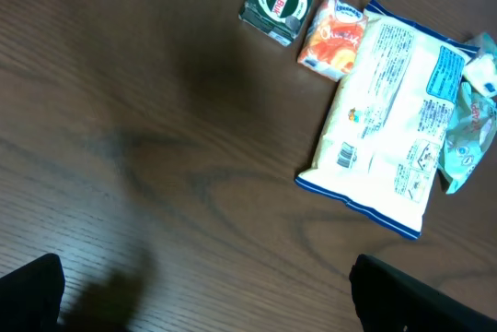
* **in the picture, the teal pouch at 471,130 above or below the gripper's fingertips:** above
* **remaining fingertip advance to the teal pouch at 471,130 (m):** 0.25
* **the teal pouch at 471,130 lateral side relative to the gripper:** right
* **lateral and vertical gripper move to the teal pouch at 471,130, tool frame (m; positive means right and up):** (0.30, -0.04)
